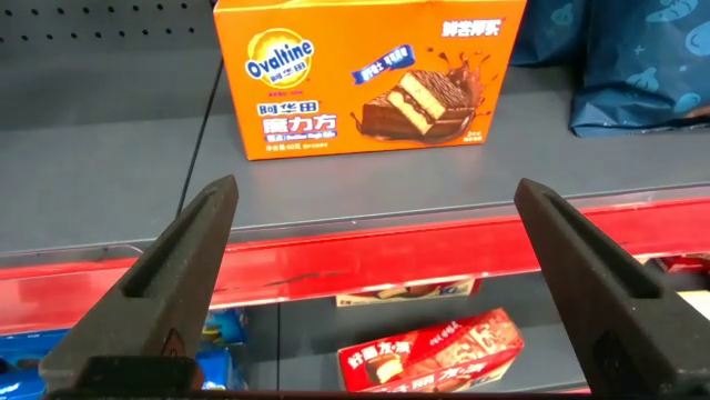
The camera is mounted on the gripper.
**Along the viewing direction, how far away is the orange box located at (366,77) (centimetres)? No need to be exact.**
23

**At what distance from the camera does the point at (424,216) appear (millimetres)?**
226

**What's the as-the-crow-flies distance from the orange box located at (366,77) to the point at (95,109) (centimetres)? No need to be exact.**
25

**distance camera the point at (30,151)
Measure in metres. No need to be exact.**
0.27

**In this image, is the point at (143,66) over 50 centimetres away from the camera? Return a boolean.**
False

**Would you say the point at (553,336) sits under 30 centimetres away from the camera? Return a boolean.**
False

